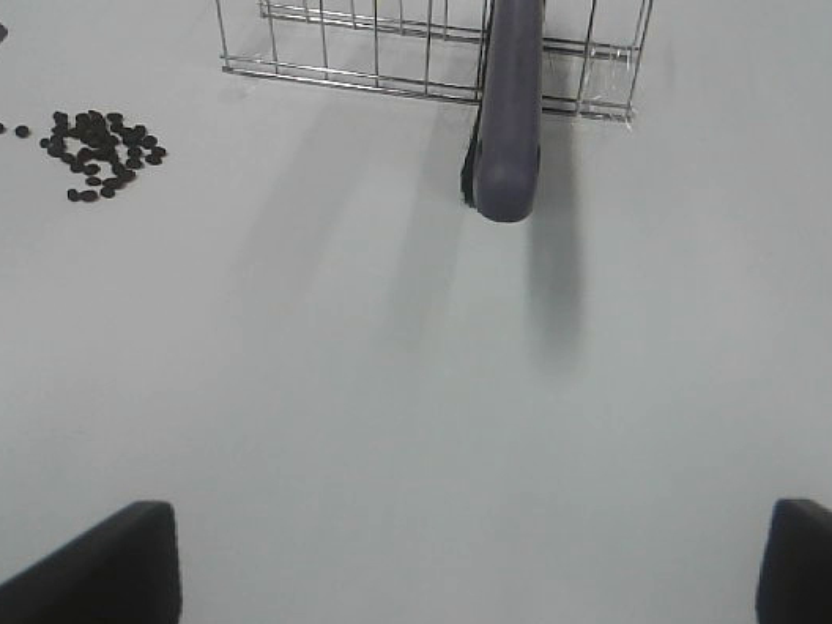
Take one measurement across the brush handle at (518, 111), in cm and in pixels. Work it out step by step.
True span ≈ 2.7 cm
Opposite edges: (480, 106), (541, 114)
Span in pixels = √((541 - 480)² + (114 - 106)²) = 62 px
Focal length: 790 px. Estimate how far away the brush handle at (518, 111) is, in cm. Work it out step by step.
Depth = focal length × true span / span in pixels = 790 × 2.7 / 62 = 34.4 cm
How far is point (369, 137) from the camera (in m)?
0.538
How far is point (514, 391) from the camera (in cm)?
41.3
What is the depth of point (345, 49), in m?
0.601
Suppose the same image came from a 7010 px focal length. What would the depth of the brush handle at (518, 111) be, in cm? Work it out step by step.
Depth = focal length × true span / span in pixels = 7010 × 2.7 / 62 = 305.3 cm
